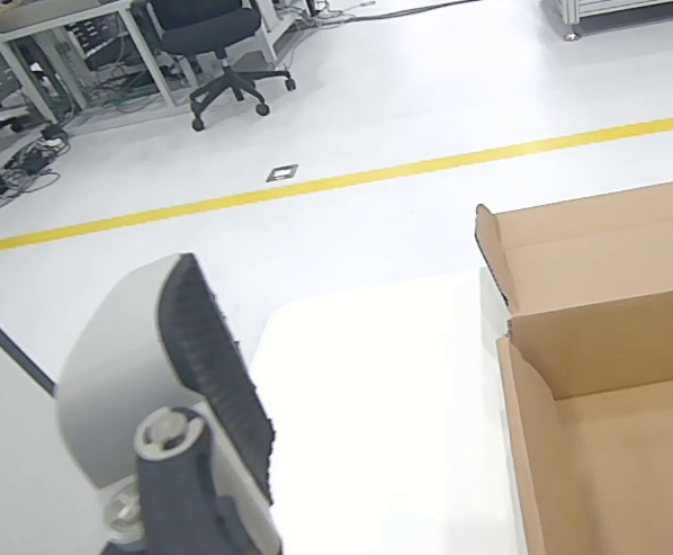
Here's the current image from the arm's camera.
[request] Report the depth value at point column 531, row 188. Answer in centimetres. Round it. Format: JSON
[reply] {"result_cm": 179}
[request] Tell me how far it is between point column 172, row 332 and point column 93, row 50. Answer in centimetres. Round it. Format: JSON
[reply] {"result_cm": 443}
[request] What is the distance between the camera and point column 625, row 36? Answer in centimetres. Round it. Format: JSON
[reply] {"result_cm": 254}
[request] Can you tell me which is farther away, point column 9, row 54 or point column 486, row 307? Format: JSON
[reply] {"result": "point column 9, row 54"}
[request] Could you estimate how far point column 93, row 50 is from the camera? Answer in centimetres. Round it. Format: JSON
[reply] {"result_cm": 396}
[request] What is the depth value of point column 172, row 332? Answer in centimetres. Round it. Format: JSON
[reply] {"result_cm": 10}
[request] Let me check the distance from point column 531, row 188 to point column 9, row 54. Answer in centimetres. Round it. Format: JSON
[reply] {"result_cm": 318}
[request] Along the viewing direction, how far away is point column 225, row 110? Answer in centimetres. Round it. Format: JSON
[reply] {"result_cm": 322}
